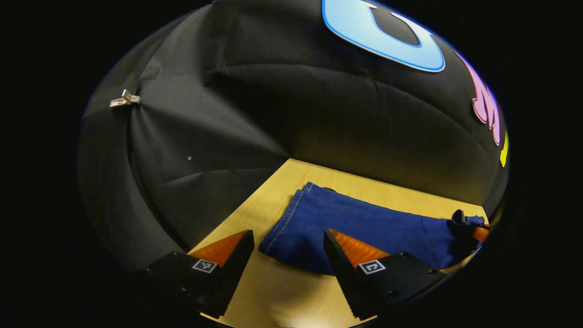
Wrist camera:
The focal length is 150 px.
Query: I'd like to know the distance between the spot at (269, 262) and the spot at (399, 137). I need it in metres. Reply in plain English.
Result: Straight-line distance, the spot at (269, 262) to the spot at (399, 137): 0.383 metres.
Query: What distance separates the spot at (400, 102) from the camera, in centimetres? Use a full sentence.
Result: From the lens, the spot at (400, 102) is about 21.3 centimetres away.
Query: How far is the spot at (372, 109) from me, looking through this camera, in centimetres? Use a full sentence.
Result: From the viewpoint of this photo, the spot at (372, 109) is 25.3 centimetres away.
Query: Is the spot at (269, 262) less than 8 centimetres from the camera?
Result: No
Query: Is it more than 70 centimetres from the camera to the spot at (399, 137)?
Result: No
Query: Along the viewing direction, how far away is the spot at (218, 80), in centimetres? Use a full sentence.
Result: The camera sees the spot at (218, 80) at a depth of 30.5 centimetres.
